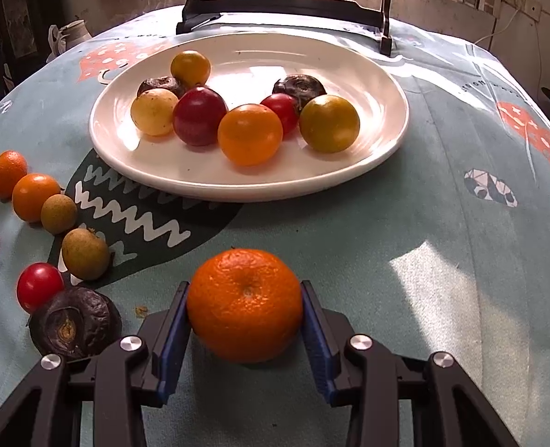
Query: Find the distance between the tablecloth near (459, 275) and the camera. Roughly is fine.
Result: 13cm
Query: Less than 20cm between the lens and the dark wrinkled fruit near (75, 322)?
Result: yes
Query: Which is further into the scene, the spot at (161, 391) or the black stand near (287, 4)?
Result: the black stand near (287, 4)
